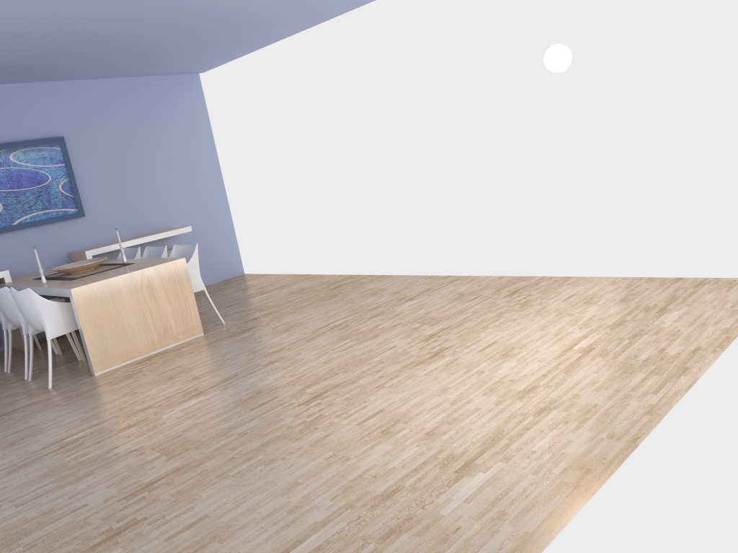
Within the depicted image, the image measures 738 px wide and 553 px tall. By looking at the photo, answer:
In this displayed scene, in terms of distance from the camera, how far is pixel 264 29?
6.44 metres

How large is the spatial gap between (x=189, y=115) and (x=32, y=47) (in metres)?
2.81

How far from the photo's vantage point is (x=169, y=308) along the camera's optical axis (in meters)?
5.50

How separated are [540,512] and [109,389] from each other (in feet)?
11.3

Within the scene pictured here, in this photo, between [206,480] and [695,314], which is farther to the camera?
[695,314]

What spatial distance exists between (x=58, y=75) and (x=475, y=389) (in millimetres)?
5825

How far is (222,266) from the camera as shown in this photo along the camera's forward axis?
8550 mm

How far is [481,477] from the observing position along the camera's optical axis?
2.54 meters

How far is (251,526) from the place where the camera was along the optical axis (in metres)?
2.49

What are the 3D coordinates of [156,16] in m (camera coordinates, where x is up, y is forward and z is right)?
(2.11, 5.19, -1.72)

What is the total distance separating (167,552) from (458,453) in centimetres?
123

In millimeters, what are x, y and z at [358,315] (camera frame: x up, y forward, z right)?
(-332, 5395, -88)

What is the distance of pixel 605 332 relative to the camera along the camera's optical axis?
389 centimetres

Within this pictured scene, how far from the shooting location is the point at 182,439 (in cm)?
347

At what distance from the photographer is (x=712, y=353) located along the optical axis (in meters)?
3.29

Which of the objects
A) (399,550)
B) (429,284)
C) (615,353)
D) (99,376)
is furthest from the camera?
(429,284)

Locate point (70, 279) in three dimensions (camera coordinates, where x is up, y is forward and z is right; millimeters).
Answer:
(-28, 5534, -2587)

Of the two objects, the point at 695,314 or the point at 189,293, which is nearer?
the point at 695,314

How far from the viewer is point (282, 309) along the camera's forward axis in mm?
6147

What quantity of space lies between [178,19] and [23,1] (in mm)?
1413

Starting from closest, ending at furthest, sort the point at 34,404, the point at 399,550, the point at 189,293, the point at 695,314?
1. the point at 399,550
2. the point at 695,314
3. the point at 34,404
4. the point at 189,293

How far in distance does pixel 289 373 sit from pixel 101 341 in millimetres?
1826

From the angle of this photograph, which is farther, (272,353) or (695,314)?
(272,353)
